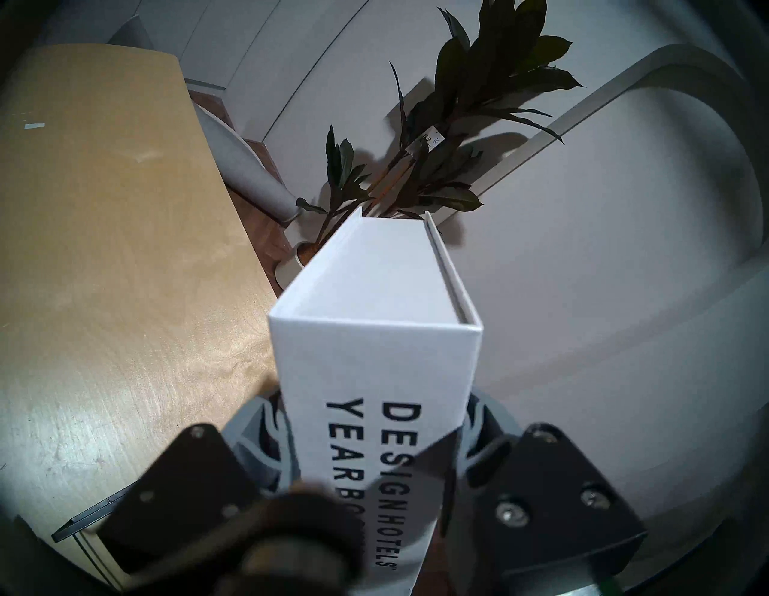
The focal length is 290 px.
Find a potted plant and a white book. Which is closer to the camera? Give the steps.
Potted plant: pixel (506, 63), depth ≈ 71.0 cm
White book: pixel (377, 327), depth ≈ 6.6 cm
Depths: 6.6 < 71.0
Answer: white book
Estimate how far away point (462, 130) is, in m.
1.063
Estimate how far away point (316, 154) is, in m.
1.737
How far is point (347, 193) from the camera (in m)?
1.082
